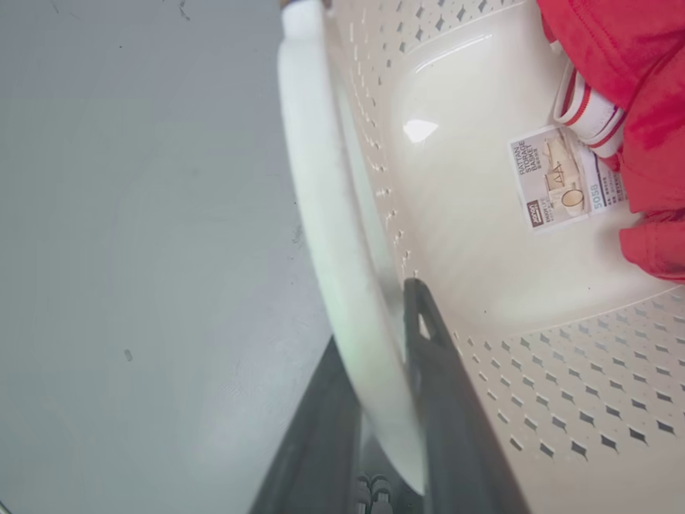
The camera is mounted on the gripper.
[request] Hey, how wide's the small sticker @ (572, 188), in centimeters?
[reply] It measures about 6.2 cm.
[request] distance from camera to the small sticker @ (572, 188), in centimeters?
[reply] Maybe 27.6 cm.
